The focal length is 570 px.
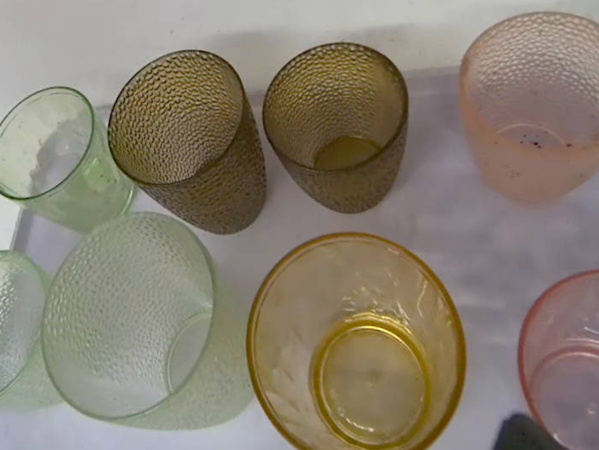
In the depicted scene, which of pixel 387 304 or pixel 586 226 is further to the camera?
pixel 586 226

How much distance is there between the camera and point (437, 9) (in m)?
0.398

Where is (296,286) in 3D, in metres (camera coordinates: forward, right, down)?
(0.273, -0.004, 0.024)

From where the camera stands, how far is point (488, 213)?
34.1 centimetres

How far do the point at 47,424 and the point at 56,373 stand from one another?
5.34 inches

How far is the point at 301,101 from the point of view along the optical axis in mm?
330

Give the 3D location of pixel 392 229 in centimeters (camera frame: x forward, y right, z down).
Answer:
(34.8, 5.0, -0.1)

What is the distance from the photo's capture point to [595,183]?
0.337 metres

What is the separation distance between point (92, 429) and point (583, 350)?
259mm

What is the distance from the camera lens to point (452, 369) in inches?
9.64

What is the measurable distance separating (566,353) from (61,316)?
0.768ft

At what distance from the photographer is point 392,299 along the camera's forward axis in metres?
0.299

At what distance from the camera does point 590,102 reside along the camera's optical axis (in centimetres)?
31.1

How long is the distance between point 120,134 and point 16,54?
0.249 meters

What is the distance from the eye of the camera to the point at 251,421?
32.8cm

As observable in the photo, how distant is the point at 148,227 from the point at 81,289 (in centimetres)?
4.1

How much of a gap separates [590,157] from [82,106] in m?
0.274

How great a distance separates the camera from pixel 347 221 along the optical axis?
0.353 m

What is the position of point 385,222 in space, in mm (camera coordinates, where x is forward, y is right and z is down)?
(350, 47, -4)
